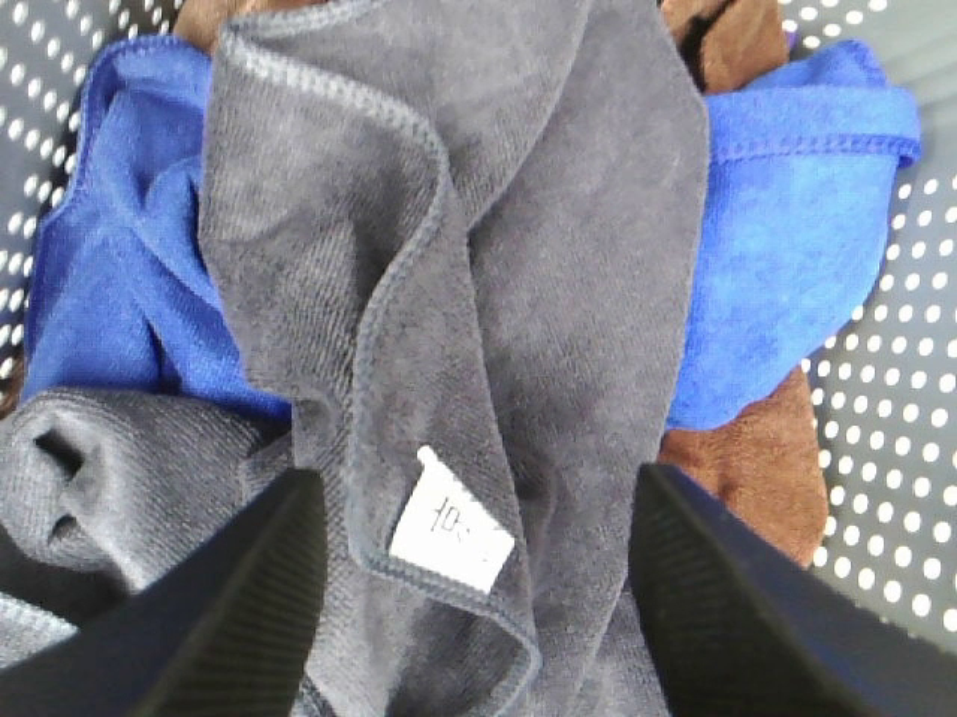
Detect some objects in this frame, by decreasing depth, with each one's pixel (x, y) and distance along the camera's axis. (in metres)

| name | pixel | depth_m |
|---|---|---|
| brown cloth | [763, 465] | 0.240 |
| gray perforated plastic basket | [884, 392] | 0.234 |
| blue cloth | [806, 157] | 0.219 |
| blue cloth | [123, 295] | 0.202 |
| gray cloth | [467, 230] | 0.198 |
| gray cloth | [102, 493] | 0.180 |

